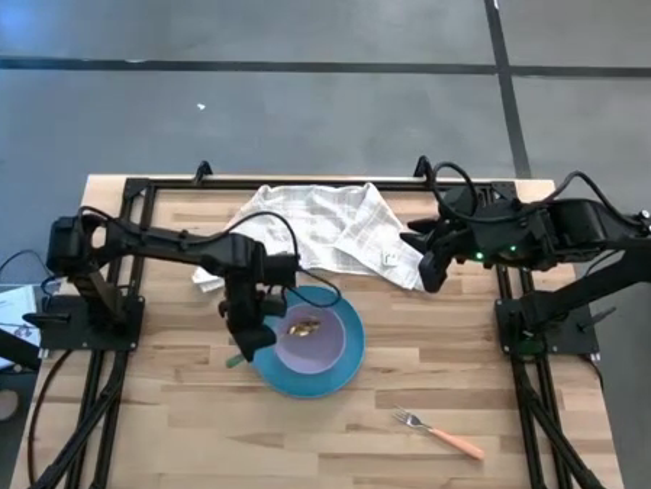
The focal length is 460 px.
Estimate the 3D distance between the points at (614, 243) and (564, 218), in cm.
6.3
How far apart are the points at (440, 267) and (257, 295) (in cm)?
35.8
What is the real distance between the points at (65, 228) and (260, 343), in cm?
35.6
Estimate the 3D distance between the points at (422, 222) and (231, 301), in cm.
36.3
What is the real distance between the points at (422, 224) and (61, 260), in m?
0.545
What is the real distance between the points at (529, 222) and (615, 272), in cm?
36.2
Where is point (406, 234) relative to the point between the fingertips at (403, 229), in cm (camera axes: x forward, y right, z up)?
-2.3, 0.0, -0.8
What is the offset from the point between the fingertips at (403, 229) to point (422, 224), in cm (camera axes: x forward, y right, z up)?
-1.4, 2.7, 0.8
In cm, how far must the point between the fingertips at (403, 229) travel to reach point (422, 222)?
3.3
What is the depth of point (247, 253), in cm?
77.5
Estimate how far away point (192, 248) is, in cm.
73.2
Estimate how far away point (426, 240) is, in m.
0.657
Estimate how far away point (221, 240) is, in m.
0.762
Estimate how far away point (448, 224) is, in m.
0.610
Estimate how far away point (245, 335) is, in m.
0.797
